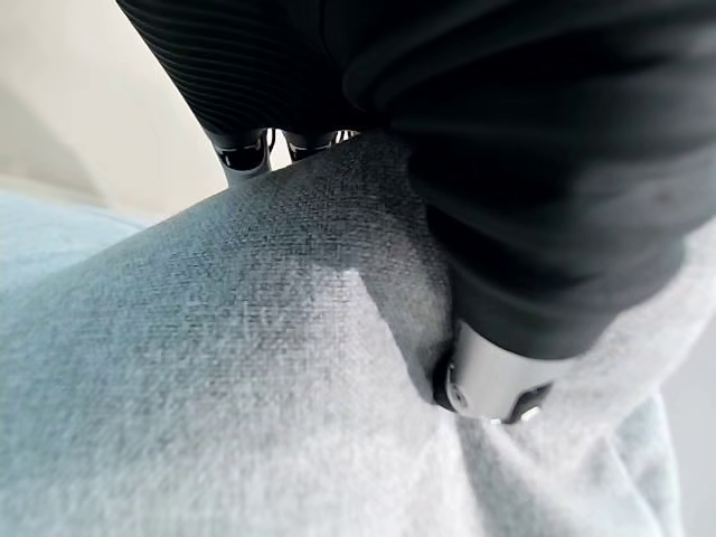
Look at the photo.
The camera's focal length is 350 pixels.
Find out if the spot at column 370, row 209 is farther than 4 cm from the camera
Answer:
yes
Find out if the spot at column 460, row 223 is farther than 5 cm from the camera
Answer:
yes
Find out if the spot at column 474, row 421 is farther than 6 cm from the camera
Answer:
yes
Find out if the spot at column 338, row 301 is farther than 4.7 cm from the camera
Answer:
yes
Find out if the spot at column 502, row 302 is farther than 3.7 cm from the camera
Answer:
yes
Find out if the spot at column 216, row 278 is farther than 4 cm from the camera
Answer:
yes
